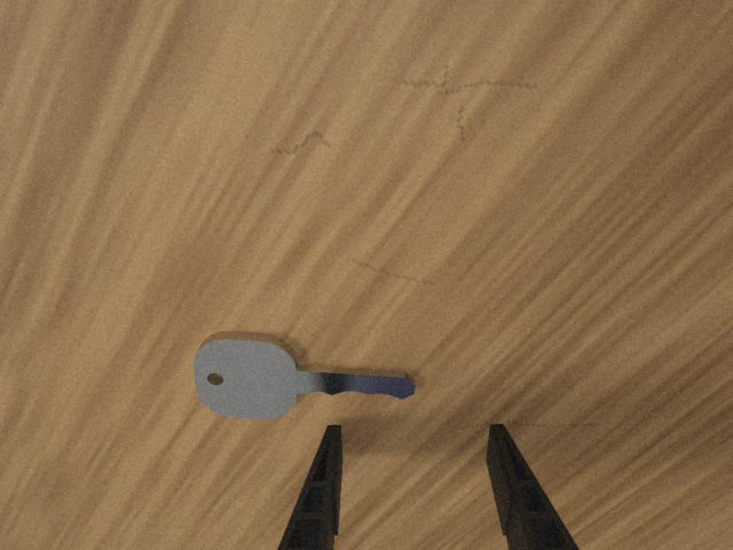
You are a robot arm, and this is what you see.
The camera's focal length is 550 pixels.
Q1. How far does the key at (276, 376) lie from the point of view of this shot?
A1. 14.0cm.

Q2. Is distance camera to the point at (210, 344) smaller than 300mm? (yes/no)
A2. Yes.

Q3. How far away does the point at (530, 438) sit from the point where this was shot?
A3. 15.5cm.

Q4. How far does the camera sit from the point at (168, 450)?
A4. 15.9cm.

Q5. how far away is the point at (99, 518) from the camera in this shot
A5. 17.5cm.

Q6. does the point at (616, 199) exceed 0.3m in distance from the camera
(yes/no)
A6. No.

